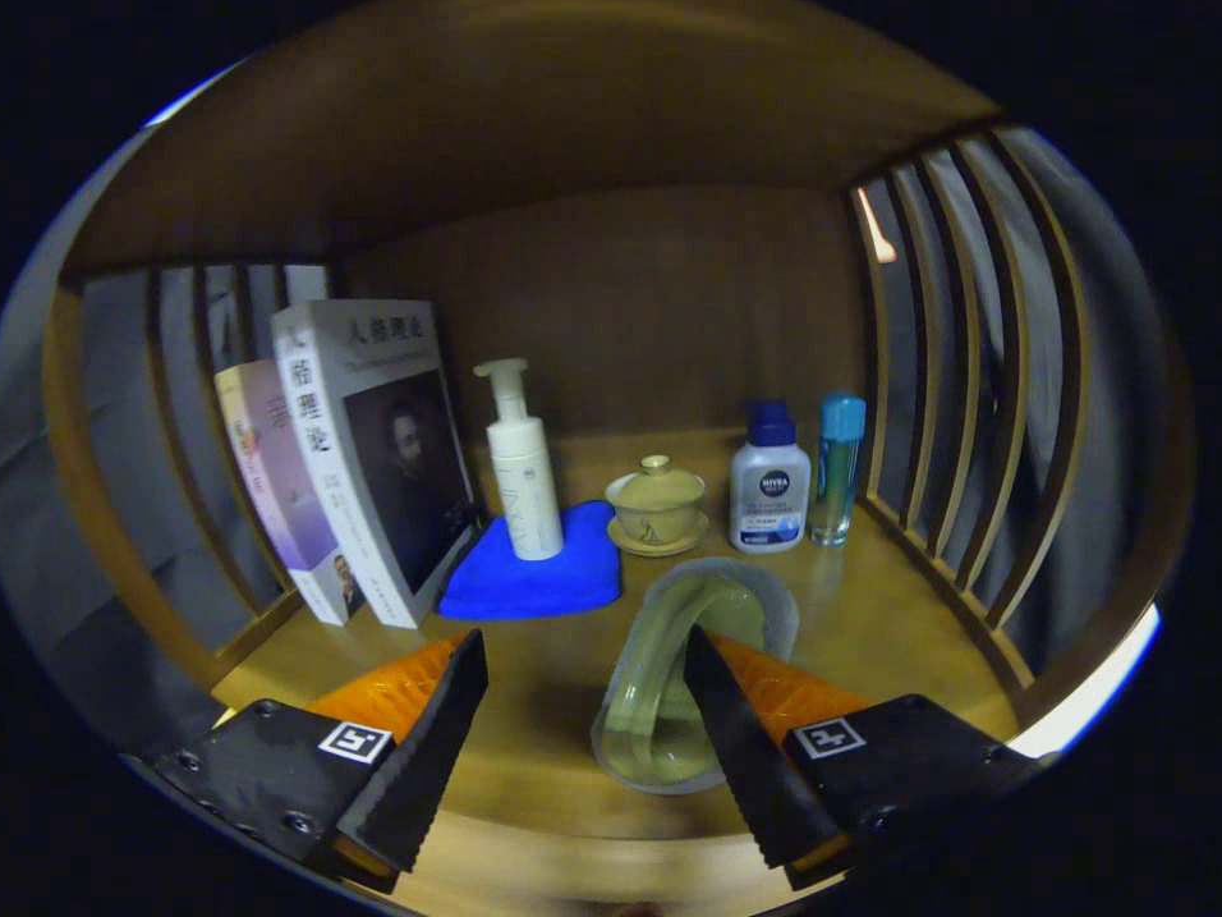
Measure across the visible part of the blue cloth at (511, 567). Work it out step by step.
True span ≈ 13.0 cm
Edge pixels: (451, 577), (618, 551)
Apparent span = √((618 − 451)² + (577 − 551)²) = 169 px
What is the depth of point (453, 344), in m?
0.374
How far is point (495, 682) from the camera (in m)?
0.223
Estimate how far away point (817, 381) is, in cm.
33.8
